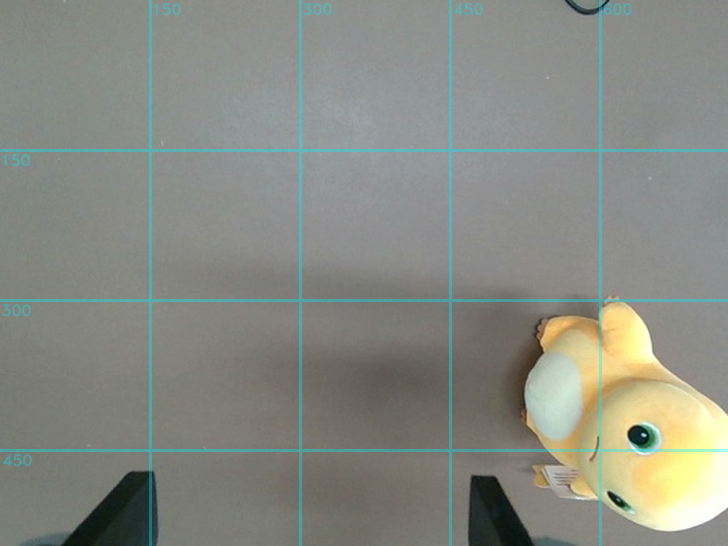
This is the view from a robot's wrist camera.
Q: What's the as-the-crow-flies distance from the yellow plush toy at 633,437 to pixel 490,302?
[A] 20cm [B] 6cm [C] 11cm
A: A
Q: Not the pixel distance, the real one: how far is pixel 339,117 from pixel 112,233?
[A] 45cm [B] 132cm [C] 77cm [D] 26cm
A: D
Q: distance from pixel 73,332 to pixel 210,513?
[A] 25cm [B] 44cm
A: A
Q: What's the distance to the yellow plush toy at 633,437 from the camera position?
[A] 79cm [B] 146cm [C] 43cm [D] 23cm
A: C
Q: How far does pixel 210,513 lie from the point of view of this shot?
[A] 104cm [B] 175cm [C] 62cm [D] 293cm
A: C
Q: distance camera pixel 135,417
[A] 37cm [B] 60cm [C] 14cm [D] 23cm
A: B
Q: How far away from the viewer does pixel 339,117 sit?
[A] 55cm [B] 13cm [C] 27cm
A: A
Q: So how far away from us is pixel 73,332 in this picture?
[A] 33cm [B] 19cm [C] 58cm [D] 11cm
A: C
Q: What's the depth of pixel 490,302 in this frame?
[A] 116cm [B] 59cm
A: B
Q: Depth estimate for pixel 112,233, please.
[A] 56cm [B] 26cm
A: A
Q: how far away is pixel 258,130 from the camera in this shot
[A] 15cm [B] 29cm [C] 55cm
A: C
